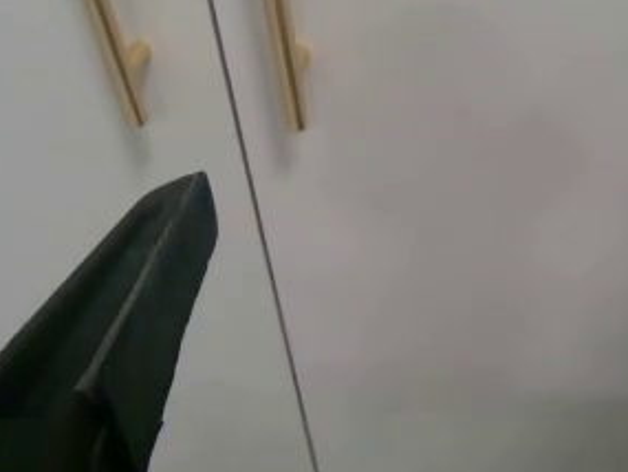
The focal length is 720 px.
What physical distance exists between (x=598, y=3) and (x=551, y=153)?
81 millimetres

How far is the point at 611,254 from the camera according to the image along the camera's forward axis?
1.252 feet

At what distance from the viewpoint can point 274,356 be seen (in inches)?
19.72

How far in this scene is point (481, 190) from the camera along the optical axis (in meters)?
0.365

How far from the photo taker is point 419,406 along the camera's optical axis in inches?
20.57

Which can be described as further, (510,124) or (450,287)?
(450,287)

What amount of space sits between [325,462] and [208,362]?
0.156 m

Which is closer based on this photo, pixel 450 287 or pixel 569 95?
pixel 569 95

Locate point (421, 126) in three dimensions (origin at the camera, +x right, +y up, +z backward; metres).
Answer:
(0.053, 0.053, -0.342)

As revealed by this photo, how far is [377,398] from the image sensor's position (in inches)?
20.47

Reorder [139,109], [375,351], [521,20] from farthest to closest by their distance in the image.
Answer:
[375,351]
[139,109]
[521,20]

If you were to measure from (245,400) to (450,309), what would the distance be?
189 millimetres

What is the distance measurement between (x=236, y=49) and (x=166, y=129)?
0.209 ft

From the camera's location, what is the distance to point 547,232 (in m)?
0.378

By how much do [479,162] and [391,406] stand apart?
24.1 centimetres

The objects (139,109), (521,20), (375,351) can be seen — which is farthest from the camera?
(375,351)

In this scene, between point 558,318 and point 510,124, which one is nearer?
point 510,124

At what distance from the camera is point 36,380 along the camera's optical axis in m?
0.091

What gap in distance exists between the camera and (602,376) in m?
0.463

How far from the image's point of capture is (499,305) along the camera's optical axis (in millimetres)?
427

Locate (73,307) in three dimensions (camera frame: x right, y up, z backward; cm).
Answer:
(-3.0, -0.9, -9.9)

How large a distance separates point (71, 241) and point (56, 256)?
0.020 m

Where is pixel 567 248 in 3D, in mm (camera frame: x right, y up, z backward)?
(141, -7, -383)
